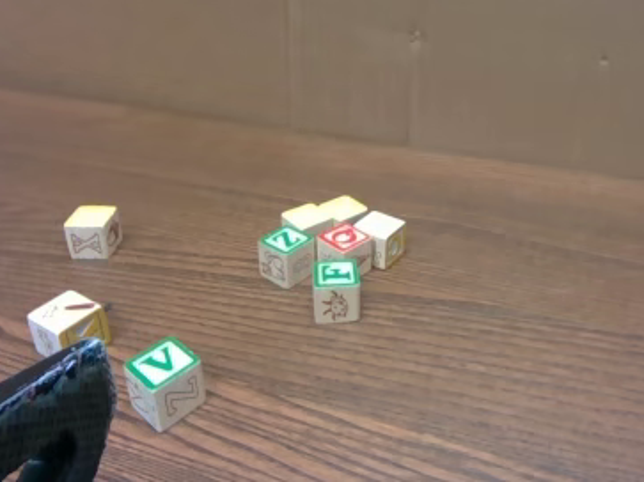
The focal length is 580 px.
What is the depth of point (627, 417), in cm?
32.0
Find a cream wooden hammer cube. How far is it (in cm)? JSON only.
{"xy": [165, 367], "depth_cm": 30.4}
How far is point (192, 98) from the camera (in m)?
0.731
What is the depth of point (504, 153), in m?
0.629
